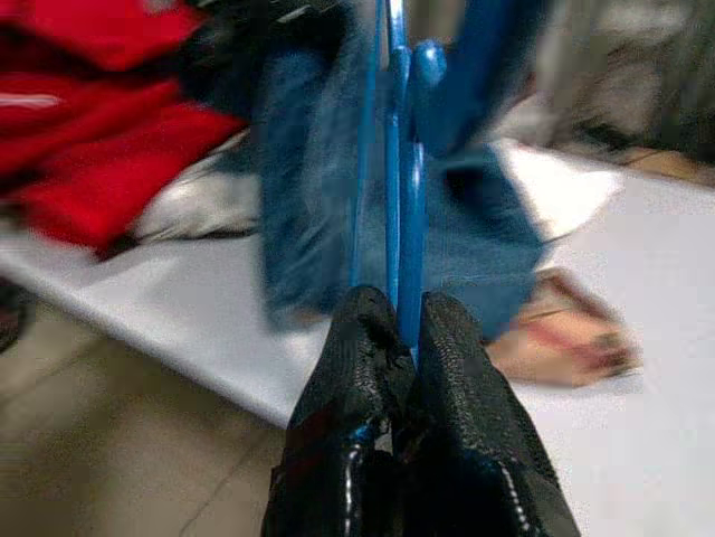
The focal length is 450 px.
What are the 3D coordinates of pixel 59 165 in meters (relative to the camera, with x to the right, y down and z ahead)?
(-0.247, -0.083, 0.372)

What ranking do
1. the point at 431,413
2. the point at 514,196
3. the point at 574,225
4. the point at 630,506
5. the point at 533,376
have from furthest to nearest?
the point at 574,225 → the point at 514,196 → the point at 533,376 → the point at 630,506 → the point at 431,413

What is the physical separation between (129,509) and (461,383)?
3.329 feet

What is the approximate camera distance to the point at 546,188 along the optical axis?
54.6 centimetres

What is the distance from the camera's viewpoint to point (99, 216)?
0.338m

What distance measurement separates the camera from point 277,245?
27.9 cm

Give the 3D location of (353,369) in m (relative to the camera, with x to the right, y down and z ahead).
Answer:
(-0.001, 0.015, 0.067)

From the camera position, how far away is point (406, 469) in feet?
0.207

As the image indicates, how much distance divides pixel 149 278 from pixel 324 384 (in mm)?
306

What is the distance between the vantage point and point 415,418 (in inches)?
2.61

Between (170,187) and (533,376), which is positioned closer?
(533,376)

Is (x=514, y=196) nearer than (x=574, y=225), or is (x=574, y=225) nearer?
(x=514, y=196)

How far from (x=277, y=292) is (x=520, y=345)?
15.6cm

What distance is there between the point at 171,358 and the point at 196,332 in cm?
2.5

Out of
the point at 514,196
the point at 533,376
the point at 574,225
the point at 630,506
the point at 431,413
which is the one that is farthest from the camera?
the point at 574,225

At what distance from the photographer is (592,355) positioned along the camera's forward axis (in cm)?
28.5

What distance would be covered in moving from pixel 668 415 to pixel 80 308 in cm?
38.5

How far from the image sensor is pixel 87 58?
1.349ft

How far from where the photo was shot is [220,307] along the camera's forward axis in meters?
0.315

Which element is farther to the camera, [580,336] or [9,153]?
[9,153]

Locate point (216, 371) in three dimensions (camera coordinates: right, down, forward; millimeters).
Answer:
(-84, 63, 267)

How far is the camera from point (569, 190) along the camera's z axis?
557 mm

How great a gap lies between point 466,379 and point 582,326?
0.268m
